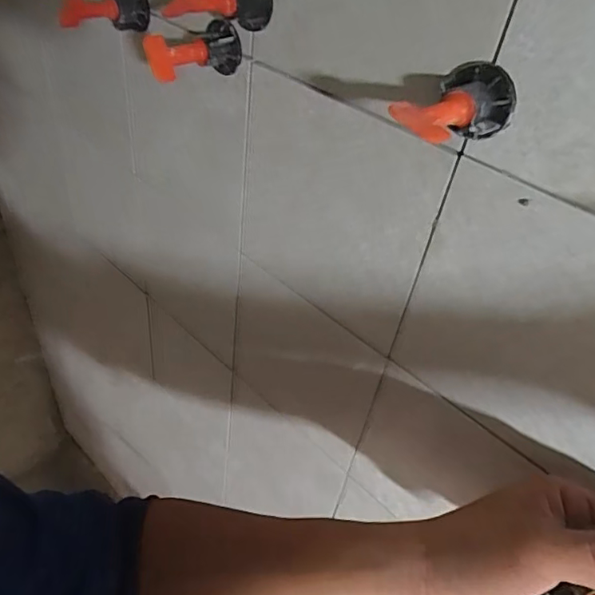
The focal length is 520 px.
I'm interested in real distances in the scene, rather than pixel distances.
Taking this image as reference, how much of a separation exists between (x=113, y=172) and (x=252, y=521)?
358 mm

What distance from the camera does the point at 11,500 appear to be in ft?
1.027

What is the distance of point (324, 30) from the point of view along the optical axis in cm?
26.5

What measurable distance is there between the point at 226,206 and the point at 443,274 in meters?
0.192

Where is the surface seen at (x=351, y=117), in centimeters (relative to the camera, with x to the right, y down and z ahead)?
(2.9, -9.8, 28.2)

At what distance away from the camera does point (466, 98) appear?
0.214 m

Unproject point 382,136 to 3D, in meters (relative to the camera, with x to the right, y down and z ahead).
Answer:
(0.045, -0.084, 0.273)

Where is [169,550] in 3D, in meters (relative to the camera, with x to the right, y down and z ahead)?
(-0.082, 0.163, 0.336)

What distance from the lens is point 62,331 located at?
0.911 m

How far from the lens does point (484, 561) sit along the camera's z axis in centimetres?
24.4

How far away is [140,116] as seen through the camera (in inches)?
17.23

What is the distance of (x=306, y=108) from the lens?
0.303 meters

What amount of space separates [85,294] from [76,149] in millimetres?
260

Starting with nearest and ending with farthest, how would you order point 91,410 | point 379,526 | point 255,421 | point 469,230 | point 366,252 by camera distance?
point 469,230 → point 379,526 → point 366,252 → point 255,421 → point 91,410

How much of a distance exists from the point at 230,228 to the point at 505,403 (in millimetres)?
238

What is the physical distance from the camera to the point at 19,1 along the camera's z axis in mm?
489

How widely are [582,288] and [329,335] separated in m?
0.181

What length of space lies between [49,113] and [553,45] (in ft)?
1.768

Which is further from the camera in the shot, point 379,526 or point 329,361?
point 329,361

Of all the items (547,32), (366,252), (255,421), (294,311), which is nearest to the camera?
(547,32)

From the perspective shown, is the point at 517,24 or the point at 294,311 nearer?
the point at 517,24

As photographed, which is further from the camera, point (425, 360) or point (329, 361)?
point (329, 361)

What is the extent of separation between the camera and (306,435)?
477mm
